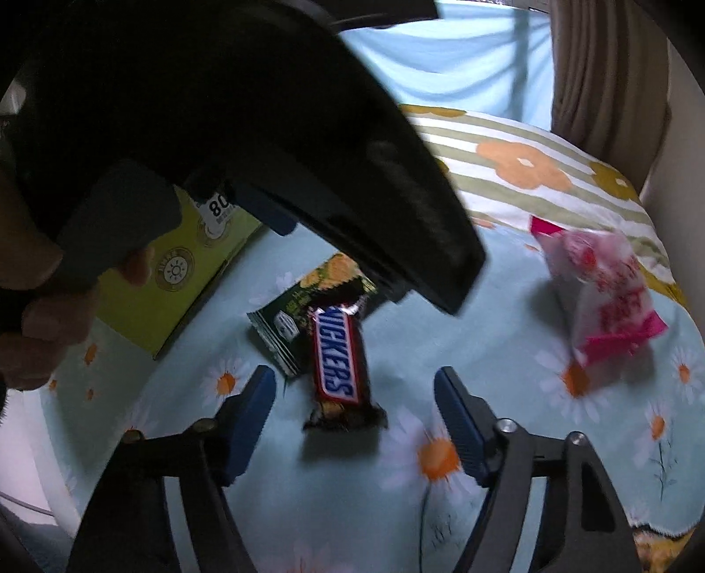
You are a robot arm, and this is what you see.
| the daisy-print tabletop located at (x=484, y=335) depth from viewpoint | 14.3 centimetres |
| point (x=413, y=89) or the yellow-green box located at (x=176, y=282) farther away | Point (x=413, y=89) |
| sensor-to-point (x=329, y=362) distance | 12.4 centimetres |
| larger camera distance point (x=496, y=286) or the bar located at (x=337, y=359) | Point (x=496, y=286) |
